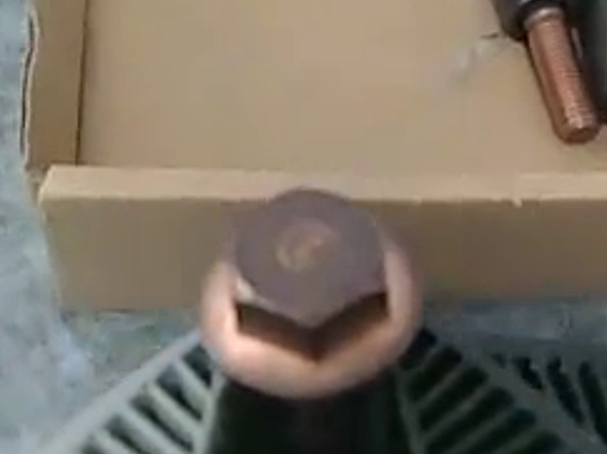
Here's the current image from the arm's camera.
* **the bolt measured width:** 0.7 inches
* **the bolt z-depth:** 4.1 inches
